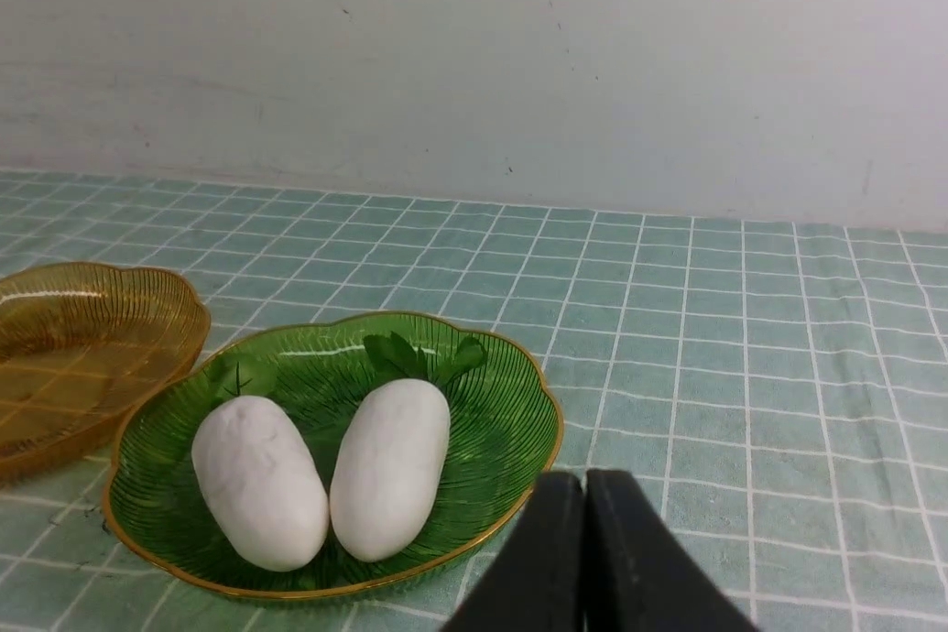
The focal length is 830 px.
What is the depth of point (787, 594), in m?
0.420
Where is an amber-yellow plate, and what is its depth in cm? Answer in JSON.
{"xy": [77, 332], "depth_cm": 62.7}
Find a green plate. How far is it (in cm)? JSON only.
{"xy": [505, 408], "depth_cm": 53.7}
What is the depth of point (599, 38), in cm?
75.9
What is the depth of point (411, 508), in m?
0.433
